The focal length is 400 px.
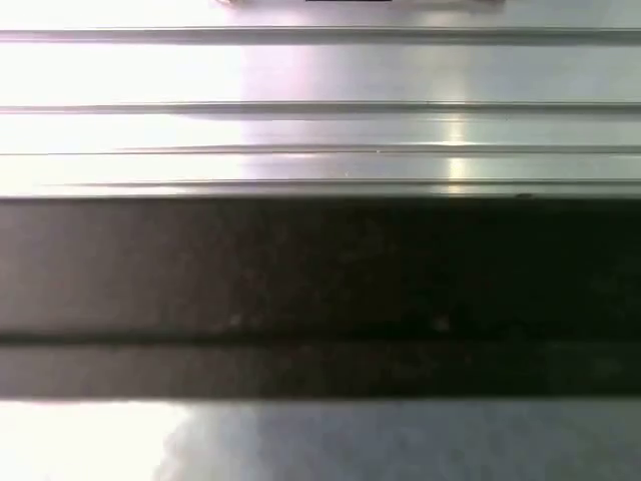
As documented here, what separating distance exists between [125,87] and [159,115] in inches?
0.85

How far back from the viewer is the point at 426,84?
0.201 m

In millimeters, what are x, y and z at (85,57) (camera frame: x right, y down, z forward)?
(-118, -95, 199)

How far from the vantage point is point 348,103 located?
0.202m

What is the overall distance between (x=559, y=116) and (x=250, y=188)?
164 mm

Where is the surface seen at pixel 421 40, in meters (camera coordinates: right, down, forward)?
(0.053, -0.104, 0.202)

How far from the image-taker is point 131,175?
0.204 meters

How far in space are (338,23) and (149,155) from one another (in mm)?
118

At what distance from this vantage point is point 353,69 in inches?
7.92

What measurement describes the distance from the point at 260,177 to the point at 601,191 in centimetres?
18.0

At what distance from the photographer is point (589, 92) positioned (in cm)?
20.2

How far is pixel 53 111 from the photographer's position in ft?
0.655

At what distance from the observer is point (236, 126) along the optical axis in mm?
203

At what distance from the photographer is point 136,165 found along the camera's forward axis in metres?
0.204

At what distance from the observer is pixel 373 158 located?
8.14 inches

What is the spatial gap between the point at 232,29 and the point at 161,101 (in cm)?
5.1

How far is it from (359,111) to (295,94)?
0.033m

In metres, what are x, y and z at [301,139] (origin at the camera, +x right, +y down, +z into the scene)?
(-0.008, -0.054, 0.205)
